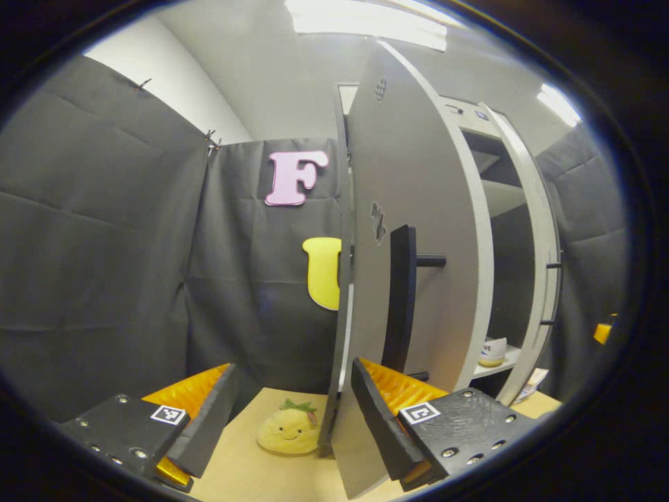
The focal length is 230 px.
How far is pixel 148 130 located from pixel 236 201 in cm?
62.2

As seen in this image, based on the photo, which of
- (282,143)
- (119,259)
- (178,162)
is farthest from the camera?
(282,143)

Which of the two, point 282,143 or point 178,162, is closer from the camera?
point 178,162

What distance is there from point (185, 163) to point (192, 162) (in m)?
0.064

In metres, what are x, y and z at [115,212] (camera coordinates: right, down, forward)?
(-0.754, -0.165, 0.484)

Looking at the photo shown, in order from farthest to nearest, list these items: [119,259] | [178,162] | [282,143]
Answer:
[282,143], [178,162], [119,259]

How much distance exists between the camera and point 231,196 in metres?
1.023

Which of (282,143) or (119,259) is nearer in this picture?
(119,259)

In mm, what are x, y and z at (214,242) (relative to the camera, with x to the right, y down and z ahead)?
(-572, -50, 962)

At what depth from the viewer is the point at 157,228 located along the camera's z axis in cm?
71.3

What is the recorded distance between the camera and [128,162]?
1.651ft

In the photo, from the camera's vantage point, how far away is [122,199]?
0.509 m

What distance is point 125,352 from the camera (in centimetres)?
45.7

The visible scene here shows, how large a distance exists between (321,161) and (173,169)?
0.770m

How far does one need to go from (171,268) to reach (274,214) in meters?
0.572

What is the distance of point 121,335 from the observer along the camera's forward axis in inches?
18.33

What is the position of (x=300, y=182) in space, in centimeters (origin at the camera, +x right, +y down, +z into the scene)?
(-16.4, -40.3, 109.1)

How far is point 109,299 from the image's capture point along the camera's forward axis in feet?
1.470

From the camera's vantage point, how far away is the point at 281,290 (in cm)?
94.3

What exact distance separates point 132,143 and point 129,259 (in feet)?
1.755

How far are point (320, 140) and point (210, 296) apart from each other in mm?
1139

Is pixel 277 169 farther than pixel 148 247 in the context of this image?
Yes

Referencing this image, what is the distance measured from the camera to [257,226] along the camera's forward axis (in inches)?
39.44
